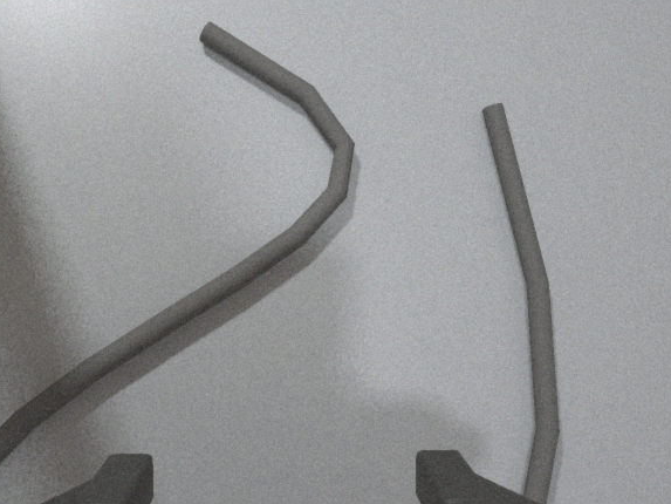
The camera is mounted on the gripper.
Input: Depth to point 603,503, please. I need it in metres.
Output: Maybe 0.165 meters.
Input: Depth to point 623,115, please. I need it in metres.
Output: Maybe 0.187 meters.
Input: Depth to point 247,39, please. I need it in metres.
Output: Maybe 0.166 meters.
